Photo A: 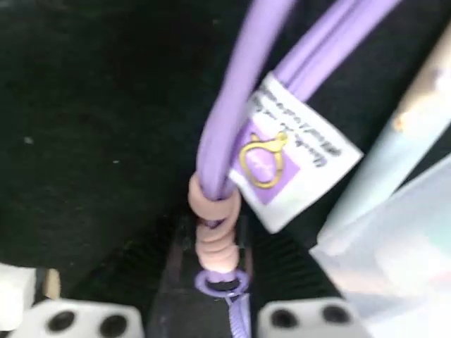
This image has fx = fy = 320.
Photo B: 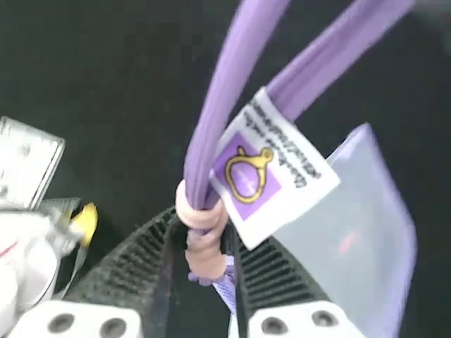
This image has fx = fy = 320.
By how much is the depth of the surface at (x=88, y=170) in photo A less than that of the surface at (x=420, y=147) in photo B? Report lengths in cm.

22.8 centimeters

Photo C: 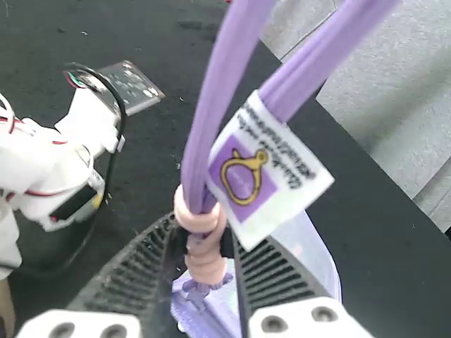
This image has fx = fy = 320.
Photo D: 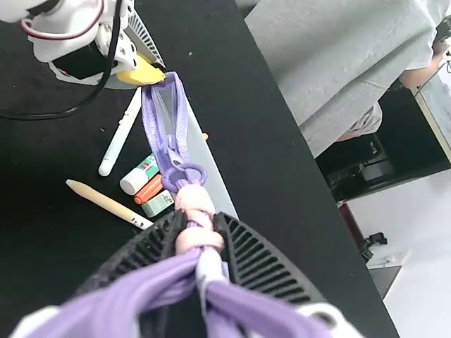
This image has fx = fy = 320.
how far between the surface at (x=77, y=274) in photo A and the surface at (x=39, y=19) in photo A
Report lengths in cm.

12.8 centimeters

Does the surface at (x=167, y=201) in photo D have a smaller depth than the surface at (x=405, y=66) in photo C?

yes

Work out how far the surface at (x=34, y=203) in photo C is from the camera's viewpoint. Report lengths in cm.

20.4 centimeters

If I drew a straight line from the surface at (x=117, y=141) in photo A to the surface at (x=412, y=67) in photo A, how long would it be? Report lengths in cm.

9.0 centimeters

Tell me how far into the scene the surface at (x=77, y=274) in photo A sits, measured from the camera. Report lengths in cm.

16.4 centimeters

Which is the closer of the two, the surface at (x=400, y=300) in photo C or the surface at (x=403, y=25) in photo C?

the surface at (x=400, y=300) in photo C

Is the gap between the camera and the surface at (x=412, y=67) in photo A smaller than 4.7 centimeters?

no

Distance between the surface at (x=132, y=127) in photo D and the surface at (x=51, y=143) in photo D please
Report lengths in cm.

8.8 centimeters

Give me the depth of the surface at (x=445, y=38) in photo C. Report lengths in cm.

47.2 centimeters

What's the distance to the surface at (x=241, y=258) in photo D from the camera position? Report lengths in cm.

10.0 centimeters

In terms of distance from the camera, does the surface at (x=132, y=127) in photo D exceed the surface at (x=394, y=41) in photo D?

no

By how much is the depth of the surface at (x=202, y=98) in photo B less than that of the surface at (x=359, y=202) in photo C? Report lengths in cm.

8.0 centimeters

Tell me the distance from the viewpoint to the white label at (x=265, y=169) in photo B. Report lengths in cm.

8.5 centimeters

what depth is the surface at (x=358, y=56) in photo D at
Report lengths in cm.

60.8 centimeters

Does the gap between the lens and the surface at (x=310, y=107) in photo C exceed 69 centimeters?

no

